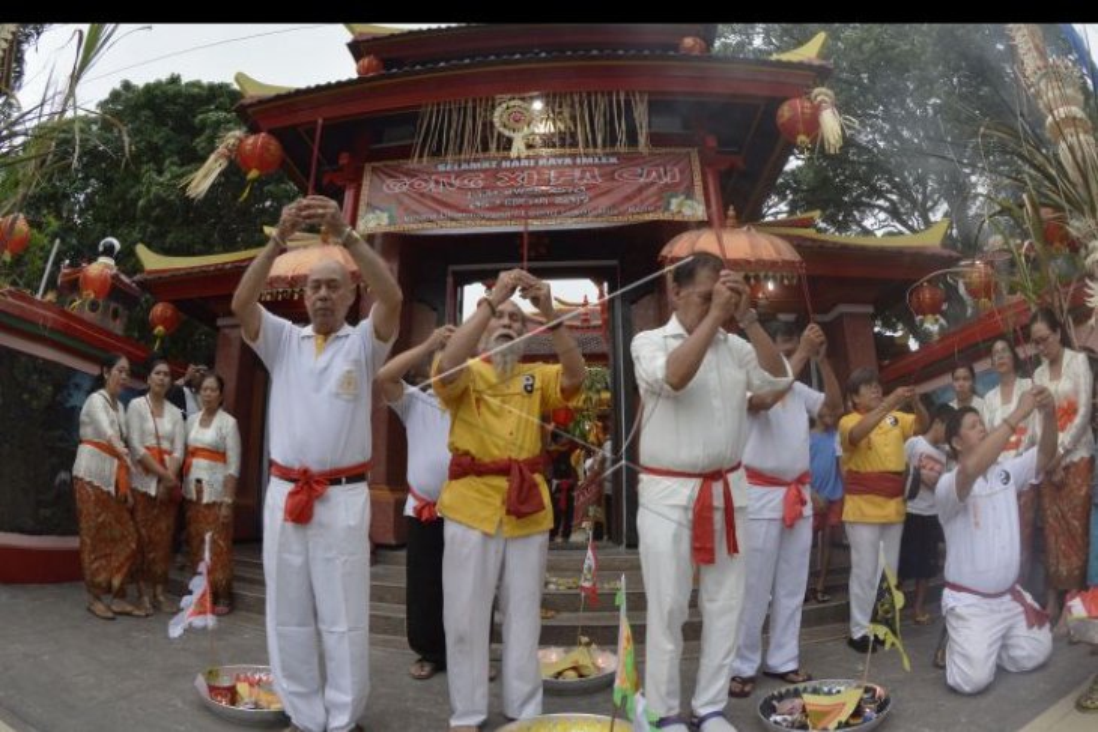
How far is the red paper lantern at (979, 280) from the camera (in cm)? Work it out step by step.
Edges: (974, 260), (985, 306)
Real size: about 24.5 cm
Size in the image = sqrt((985 - 974)^2 + (306 - 260)^2) = 47 px
Focal length: about 760 px
Depth = focal length * real size / size in the image = 760 * 24.5 / 47 = 396.2 cm
